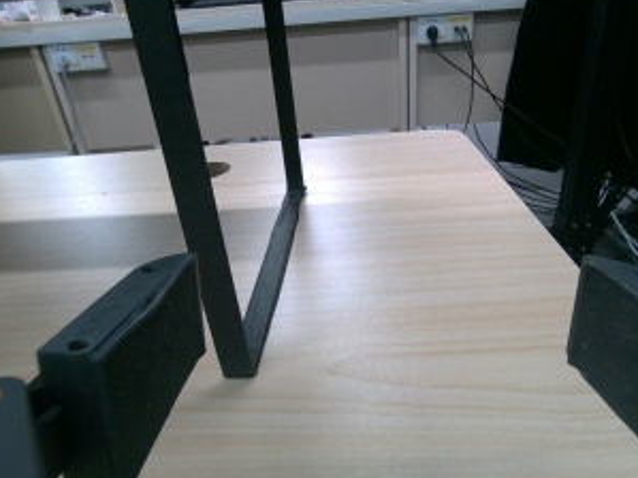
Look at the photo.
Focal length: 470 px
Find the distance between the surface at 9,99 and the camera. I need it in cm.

Roughly 110.0 cm.

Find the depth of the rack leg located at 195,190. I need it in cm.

Roughly 11.4 cm.

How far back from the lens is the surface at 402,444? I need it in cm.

Roughly 11.8 cm.

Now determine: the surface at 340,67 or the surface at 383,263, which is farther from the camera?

The surface at 340,67.

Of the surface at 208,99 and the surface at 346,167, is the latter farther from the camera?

No.

